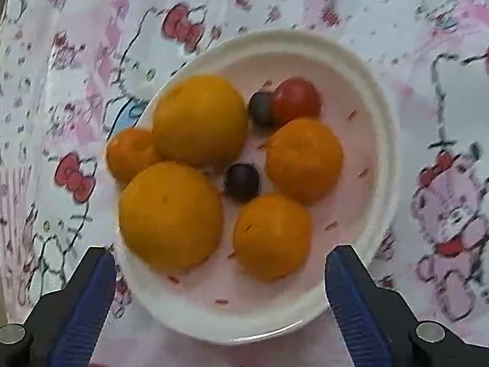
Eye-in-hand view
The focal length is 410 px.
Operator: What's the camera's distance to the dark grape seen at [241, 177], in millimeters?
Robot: Roughly 244 mm.
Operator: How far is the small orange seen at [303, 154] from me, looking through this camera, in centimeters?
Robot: It's about 20.4 cm away.
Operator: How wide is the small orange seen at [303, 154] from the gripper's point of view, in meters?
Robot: 0.041 m
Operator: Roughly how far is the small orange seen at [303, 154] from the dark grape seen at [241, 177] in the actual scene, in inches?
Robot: Somewhere around 2.0 in.
